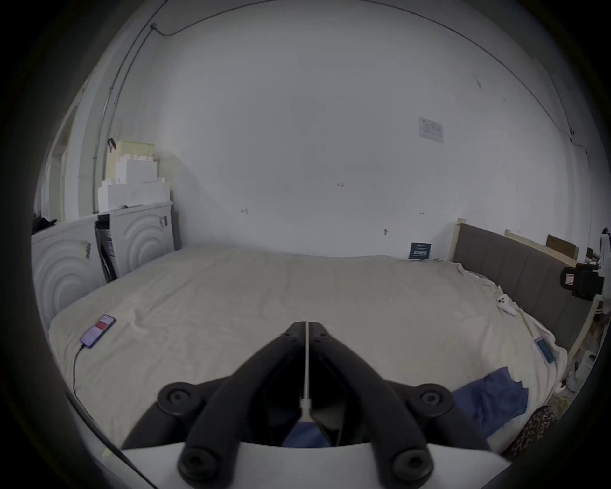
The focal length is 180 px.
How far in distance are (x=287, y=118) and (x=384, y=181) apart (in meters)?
0.771

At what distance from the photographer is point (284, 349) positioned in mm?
79

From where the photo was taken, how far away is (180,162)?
113.4 cm

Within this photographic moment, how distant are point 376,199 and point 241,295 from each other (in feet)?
3.251

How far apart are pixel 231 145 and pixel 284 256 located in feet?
2.845

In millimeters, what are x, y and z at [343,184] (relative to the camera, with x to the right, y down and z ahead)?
(242, -389, 1109)

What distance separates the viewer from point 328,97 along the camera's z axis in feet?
3.097

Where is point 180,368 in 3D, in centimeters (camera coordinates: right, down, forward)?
(-29.6, 29.1, 29.1)

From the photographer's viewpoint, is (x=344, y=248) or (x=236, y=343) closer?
(x=236, y=343)

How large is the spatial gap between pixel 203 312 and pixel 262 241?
0.783m

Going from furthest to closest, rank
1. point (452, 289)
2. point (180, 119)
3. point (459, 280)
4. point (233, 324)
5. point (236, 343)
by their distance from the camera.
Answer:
point (180, 119)
point (459, 280)
point (452, 289)
point (233, 324)
point (236, 343)

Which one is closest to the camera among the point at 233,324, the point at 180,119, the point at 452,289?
the point at 233,324

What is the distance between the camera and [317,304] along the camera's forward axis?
0.620 meters

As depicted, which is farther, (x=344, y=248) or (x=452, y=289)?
(x=344, y=248)

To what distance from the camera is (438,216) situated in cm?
110.3

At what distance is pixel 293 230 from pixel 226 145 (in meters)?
0.789

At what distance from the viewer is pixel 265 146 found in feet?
3.515

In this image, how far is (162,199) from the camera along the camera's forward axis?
1.048 m

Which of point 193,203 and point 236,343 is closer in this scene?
point 236,343

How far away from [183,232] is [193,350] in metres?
1.247

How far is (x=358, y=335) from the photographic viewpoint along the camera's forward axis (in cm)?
47.2

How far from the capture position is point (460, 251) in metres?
0.975

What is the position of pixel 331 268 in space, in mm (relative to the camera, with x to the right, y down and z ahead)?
(135, 125, 963)
